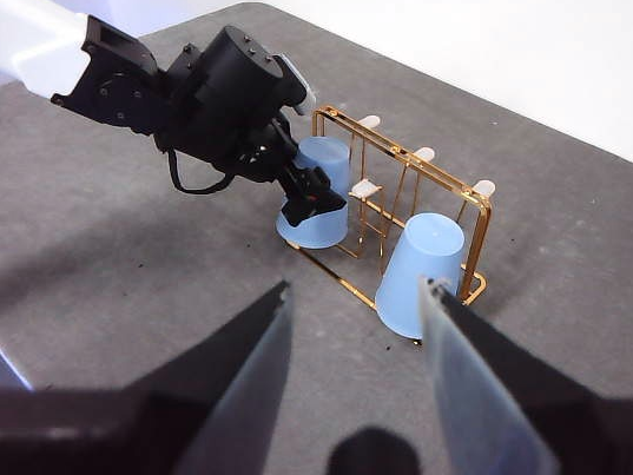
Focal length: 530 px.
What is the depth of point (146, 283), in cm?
59.0
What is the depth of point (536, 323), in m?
0.596
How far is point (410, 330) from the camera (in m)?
0.517
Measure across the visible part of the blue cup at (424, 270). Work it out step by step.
Real size ~ 12.5 cm
Edges: (399, 334), (447, 217)
Size in the image = sqrt((447 - 399)**2 + (334 - 217)**2) = 126 px
